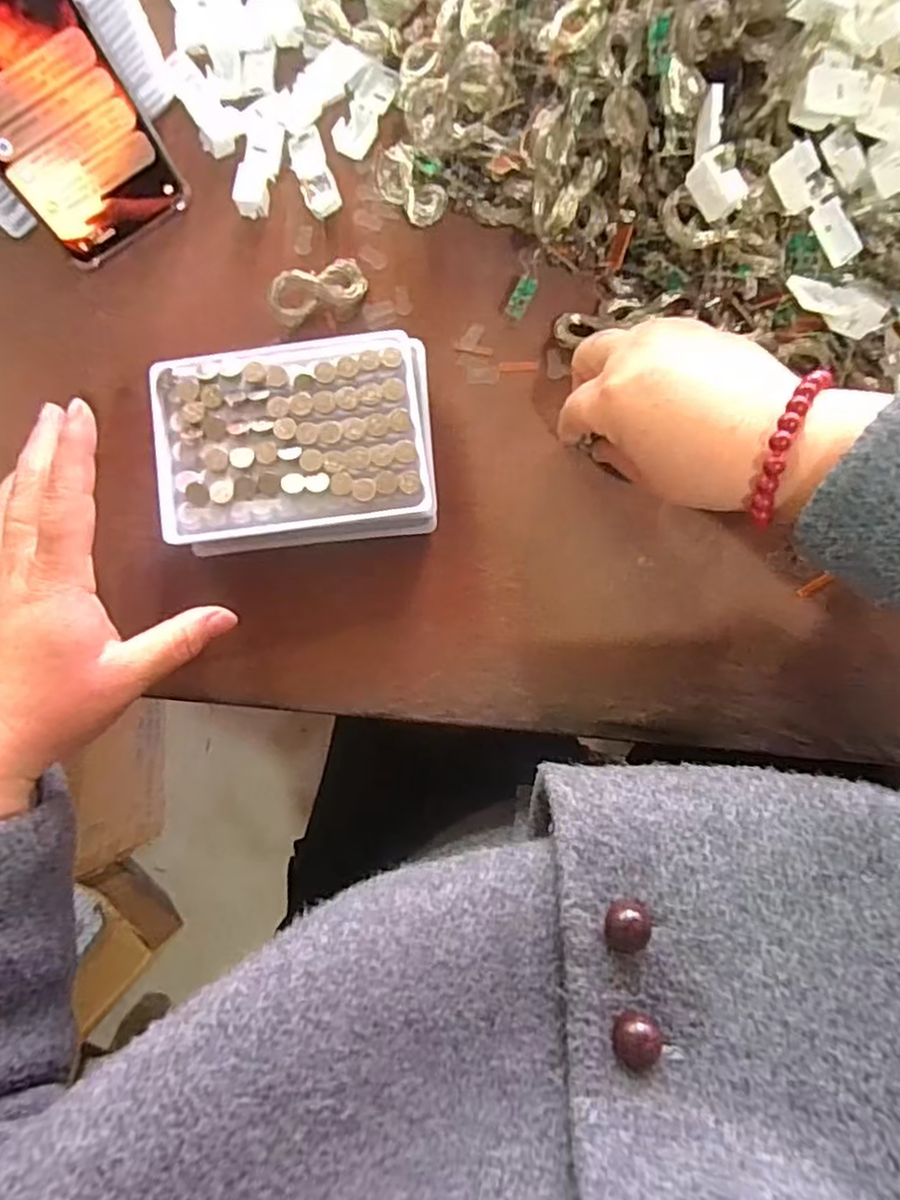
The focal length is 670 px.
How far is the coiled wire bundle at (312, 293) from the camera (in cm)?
37.2
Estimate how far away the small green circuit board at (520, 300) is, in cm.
36.4
